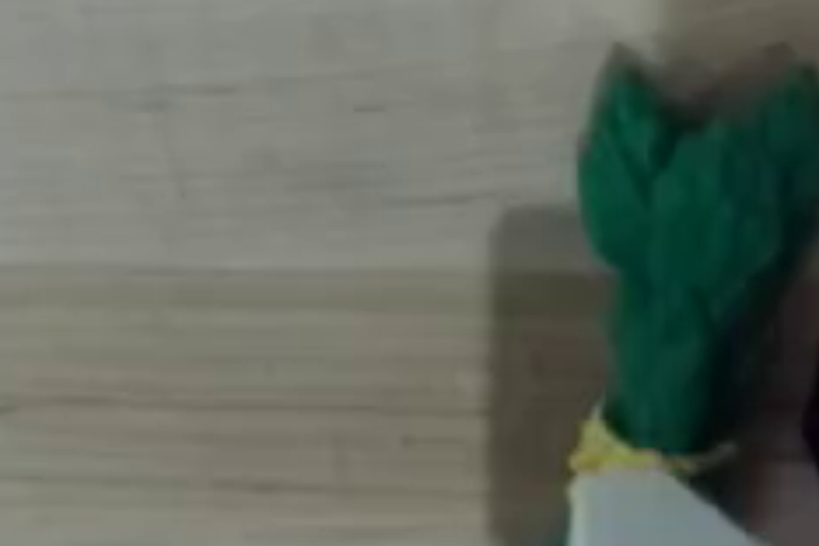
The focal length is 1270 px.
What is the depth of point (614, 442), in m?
0.186
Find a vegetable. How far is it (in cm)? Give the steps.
Pixel: (687, 288)
Endpoints: (697, 474), (708, 121)
Apparent size = √((708 - 697)² + (474 - 121)²) = 353 px
True size ≈ 5.0 cm
Distance from the camera = focal length × true size / apparent size = 1270 × 5.0 / 353 = 18.0 cm
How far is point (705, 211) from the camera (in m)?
0.169
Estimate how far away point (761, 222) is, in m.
0.170
